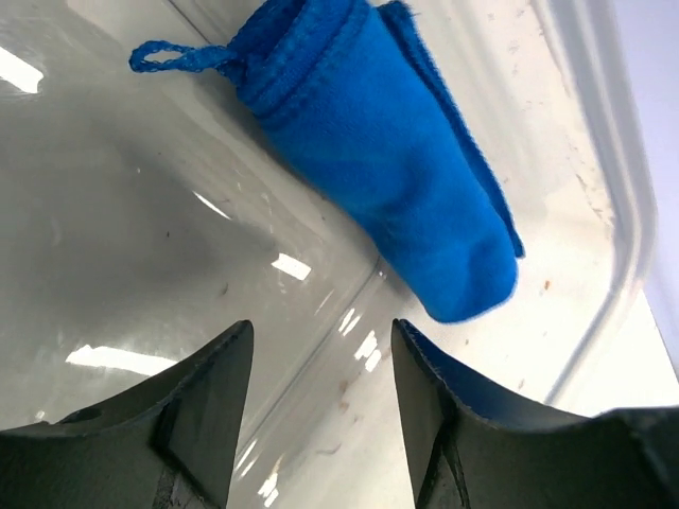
Question: If the jaws kept going straight ahead, would they pass within 1.1 inches of the blue towel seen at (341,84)? Answer yes or no.
Answer: No.

Question: How far ahead of your fingertips is the blue towel, counting only the way the gripper faces (inches)? Reply in plain English.
Answer: Around 1.6 inches to go.

